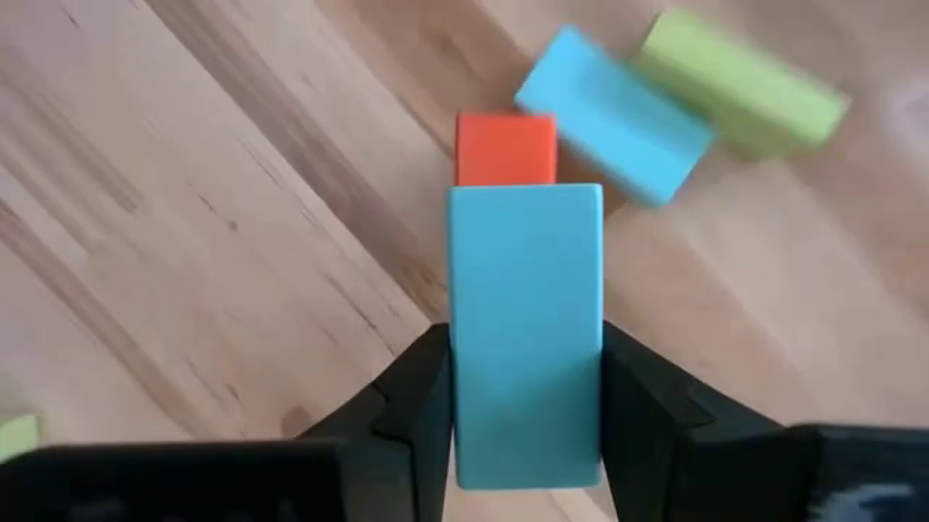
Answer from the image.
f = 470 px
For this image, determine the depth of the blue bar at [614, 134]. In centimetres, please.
15.6 cm
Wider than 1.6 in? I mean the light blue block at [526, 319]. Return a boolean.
false
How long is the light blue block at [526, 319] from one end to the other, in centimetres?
5.9 cm
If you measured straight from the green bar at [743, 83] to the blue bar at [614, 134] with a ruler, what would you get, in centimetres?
3.9 cm
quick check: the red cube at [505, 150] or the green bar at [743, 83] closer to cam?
the red cube
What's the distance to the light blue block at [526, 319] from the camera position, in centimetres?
9.1 cm
